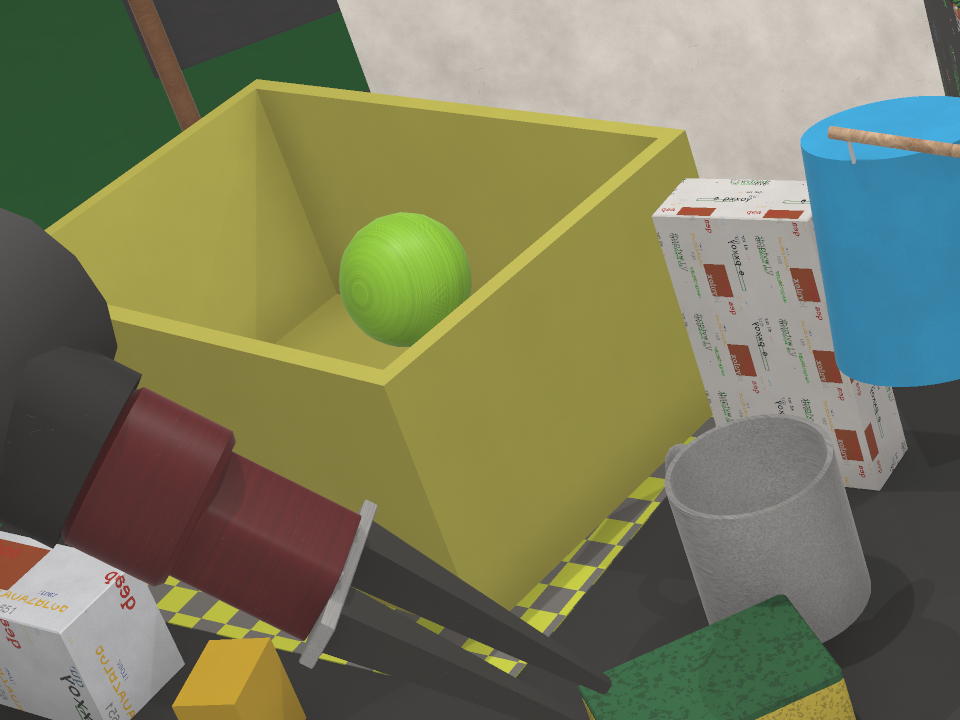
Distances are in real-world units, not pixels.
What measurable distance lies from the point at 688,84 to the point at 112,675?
802 mm

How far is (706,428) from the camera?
54.46 inches

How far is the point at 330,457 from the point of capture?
1276 mm

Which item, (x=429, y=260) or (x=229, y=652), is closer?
(x=229, y=652)

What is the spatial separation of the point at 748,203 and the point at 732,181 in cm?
3.0

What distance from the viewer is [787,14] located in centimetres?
181.8

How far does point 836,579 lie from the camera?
1.18 metres

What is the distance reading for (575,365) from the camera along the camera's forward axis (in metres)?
1.30

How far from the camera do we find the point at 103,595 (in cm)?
129.0

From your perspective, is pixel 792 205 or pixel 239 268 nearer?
pixel 792 205

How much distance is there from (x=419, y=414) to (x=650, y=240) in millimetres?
194

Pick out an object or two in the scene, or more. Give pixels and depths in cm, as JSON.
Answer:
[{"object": "mug", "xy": [778, 538], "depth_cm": 115.5}]

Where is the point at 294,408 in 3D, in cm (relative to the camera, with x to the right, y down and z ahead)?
(-10.1, 2.6, 127.1)

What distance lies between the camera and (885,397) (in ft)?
4.20

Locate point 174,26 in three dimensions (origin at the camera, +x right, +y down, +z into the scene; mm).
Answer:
(-373, -407, 2856)

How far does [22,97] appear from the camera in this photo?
4643 mm

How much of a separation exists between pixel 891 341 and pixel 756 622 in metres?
0.17

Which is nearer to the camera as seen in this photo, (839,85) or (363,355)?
(363,355)
